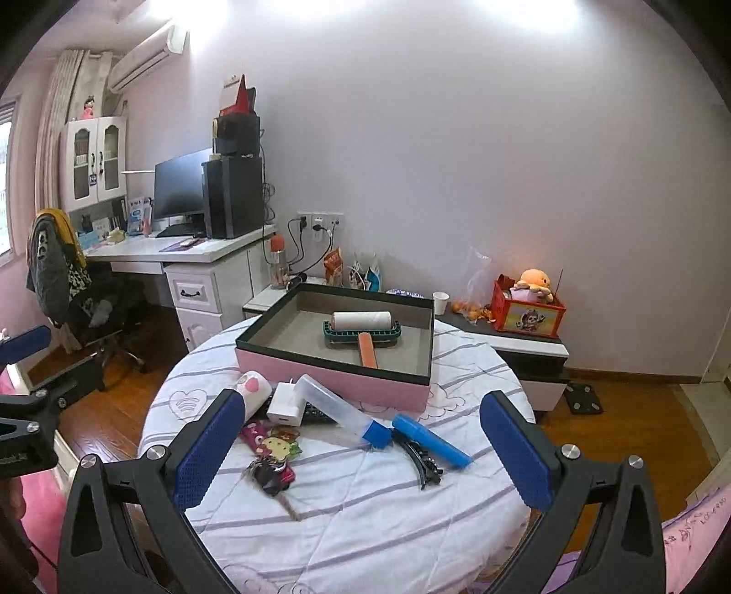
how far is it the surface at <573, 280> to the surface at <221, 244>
1627 mm.
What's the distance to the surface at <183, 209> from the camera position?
1280 mm.
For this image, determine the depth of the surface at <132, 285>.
1361 mm.
